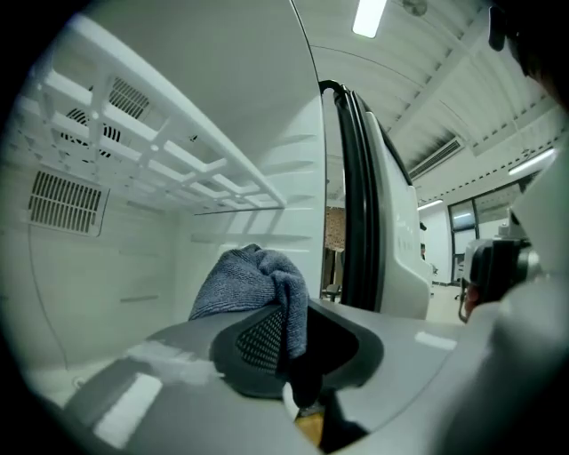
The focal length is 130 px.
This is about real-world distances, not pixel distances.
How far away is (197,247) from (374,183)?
22.9cm

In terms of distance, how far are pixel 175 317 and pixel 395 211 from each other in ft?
1.118

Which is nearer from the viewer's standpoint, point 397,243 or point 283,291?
point 283,291

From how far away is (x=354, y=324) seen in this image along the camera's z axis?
6.3 cm

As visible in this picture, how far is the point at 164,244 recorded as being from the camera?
0.497 ft

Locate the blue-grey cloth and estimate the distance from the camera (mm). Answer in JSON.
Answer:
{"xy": [249, 279], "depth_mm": 95}

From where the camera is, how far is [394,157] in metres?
0.253

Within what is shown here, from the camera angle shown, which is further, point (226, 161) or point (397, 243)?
point (397, 243)

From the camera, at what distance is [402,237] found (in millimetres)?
219

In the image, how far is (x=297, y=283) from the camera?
0.098 meters

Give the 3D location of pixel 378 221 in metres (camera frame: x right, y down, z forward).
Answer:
(0.085, -0.009, 0.115)

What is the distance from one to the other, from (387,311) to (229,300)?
0.499ft

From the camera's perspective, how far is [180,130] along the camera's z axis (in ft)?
0.490

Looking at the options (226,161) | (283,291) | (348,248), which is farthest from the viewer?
(348,248)

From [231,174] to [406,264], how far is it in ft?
1.256

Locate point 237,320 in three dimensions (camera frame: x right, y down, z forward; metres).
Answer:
(-0.032, 0.055, 0.071)

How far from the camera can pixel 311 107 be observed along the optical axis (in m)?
0.146

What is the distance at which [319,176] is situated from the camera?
128 mm
